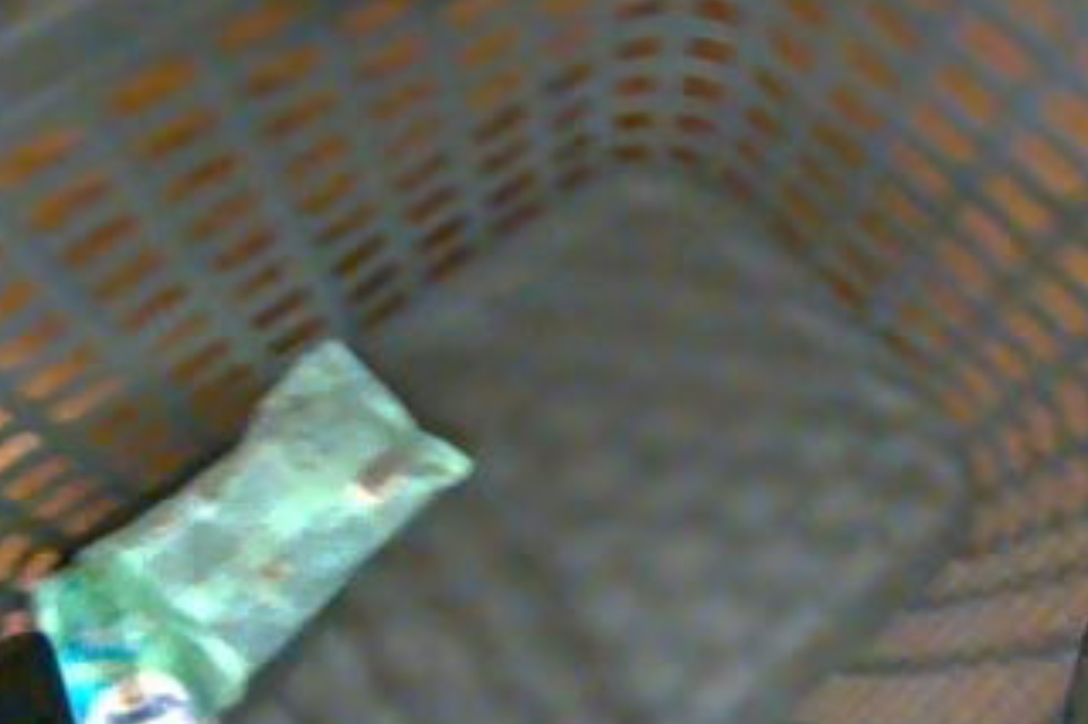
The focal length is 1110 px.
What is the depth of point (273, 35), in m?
0.323
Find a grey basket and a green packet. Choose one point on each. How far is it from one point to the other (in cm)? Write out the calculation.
Grey basket: pixel (940, 256), depth ≈ 41.7 cm
Green packet: pixel (185, 596), depth ≈ 41.5 cm
Offset in the image plane ≈ 31.2 cm
Depth offset = 41.7 - 41.5 = 0.2 cm
Distance = √(offset in the image plane² + depth offset²) = √(31.2² + 0.2²) = 31.2 cm
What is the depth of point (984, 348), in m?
0.424
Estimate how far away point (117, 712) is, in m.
0.403
